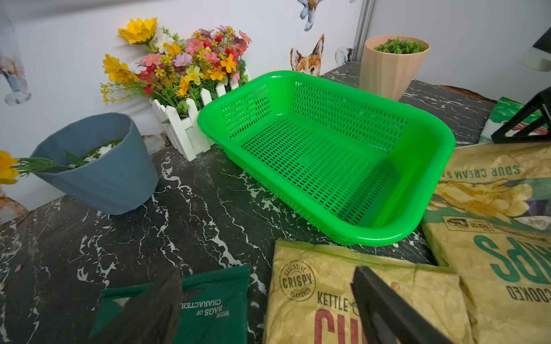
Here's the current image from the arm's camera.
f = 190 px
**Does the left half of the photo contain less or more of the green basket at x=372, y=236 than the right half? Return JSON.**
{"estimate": "less"}

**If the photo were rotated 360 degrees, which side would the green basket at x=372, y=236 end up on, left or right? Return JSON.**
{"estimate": "right"}

